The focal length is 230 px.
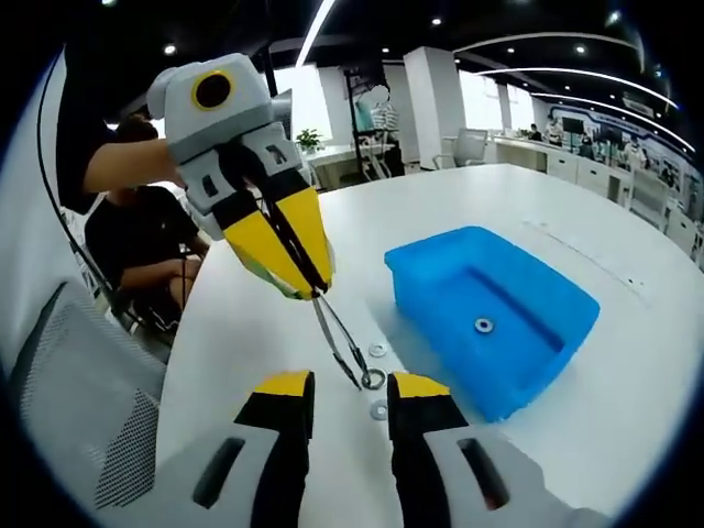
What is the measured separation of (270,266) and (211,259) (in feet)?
1.299

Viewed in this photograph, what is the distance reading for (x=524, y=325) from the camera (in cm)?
16.5

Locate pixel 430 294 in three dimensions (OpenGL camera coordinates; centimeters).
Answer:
(5.4, -1.8, -15.5)

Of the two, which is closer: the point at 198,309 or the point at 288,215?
the point at 288,215

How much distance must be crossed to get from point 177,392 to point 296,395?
179mm

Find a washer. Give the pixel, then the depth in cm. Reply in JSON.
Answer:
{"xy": [374, 381], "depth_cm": 15.9}

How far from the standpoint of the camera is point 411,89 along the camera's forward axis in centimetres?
333.3

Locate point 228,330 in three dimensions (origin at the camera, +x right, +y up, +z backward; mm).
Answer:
(-139, -69, -225)

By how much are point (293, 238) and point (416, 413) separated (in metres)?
0.088

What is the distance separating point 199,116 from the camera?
9.7 centimetres

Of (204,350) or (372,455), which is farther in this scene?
(204,350)

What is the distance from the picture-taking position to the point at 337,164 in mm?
2604

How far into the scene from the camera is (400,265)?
18.4 centimetres

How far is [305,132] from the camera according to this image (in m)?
2.657

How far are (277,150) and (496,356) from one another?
0.216 m

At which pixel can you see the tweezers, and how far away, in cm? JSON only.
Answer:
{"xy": [336, 330], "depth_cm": 20.9}

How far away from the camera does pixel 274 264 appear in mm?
90

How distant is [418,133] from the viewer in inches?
150.13

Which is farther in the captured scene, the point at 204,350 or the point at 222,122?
the point at 204,350
